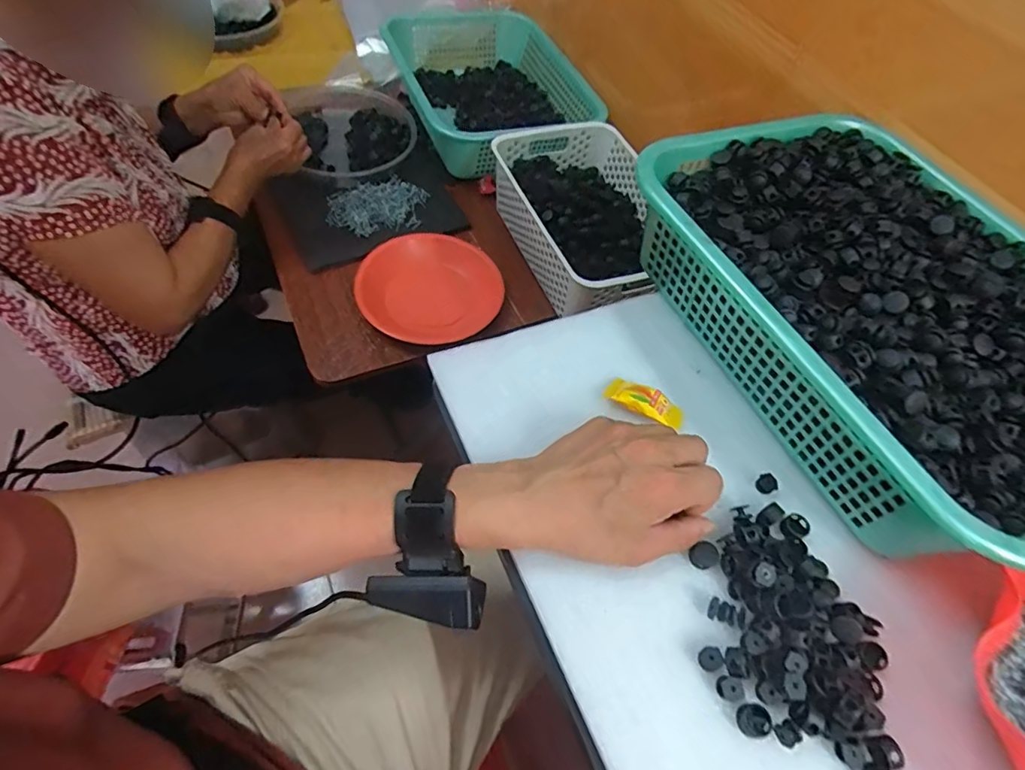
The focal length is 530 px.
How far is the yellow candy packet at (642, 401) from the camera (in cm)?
40.7
